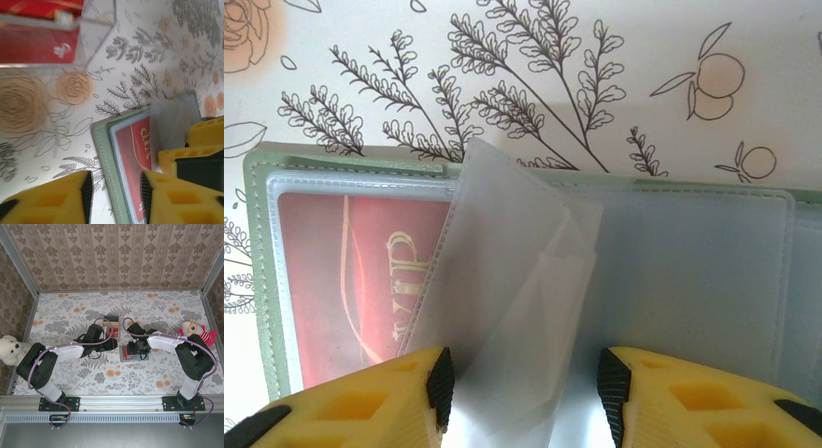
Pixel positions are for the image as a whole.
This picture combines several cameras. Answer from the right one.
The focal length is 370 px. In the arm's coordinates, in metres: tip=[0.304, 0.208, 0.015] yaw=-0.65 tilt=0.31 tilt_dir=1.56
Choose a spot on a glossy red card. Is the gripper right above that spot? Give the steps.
Glossy red card: pixel (344, 280)
Where the gripper would land: (530, 362)
Offset right in the picture ≈ -0.051 m
Offset up in the picture ≈ 0.019 m
Picture right, in the arm's axes = (cos(yaw), sin(yaw)) = (cos(-0.65), sin(-0.65)) = (0.796, -0.605)
Picture up, in the arm's axes = (-sin(yaw), cos(yaw)) = (0.605, 0.796)
Move = offset right × picture right + offset up × picture up = -0.051 × (0.796, -0.605) + 0.019 × (0.605, 0.796) = (-0.029, 0.046) m
New position = tip + move = (0.304, 0.208) + (-0.029, 0.046) = (0.275, 0.254) m
Distance to move = √((-0.029)² + 0.046²) = 0.054 m
Lined up (within 0.02 m)? 0.054 ≥ 0.02, so no
